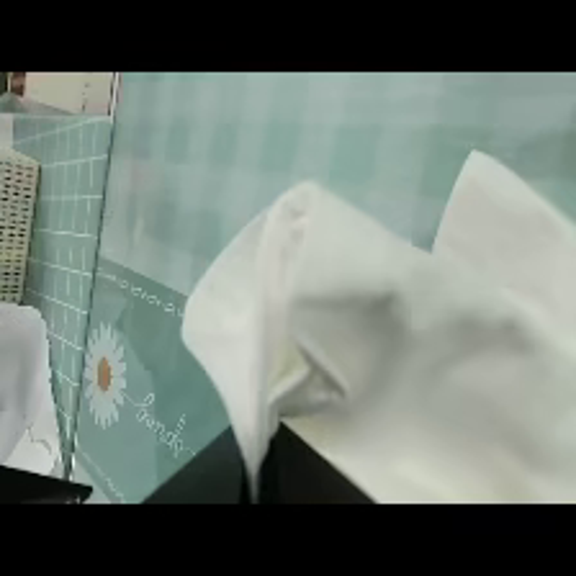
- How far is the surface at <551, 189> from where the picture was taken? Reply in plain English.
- Along the camera's viewing axis, the surface at <551, 189> is 30.8 cm out.
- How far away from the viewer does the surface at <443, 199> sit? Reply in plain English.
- In this image, the depth of the surface at <443, 199> is roughly 35.9 cm.
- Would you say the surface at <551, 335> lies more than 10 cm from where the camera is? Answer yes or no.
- Yes
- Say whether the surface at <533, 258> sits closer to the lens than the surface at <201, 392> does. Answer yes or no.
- Yes
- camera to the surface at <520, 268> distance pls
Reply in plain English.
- The z-distance from the camera to the surface at <520, 268> is 29.6 cm.
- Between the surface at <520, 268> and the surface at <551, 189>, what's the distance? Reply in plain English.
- The actual distance between the surface at <520, 268> and the surface at <551, 189> is close to 4.9 cm.
